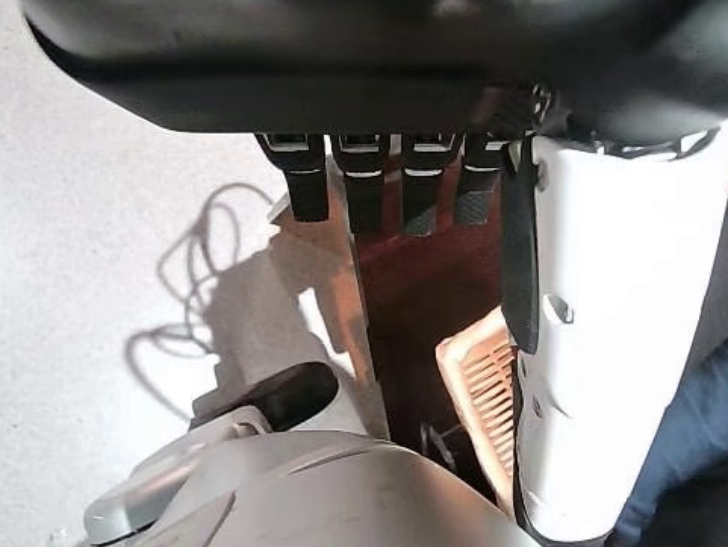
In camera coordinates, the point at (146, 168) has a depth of 0.593 metres.
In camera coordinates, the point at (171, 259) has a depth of 0.584 metres.
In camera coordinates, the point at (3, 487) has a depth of 0.528 metres.
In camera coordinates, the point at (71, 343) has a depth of 0.554 metres.
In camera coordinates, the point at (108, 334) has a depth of 0.562 metres.
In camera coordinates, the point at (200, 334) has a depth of 0.580 metres.
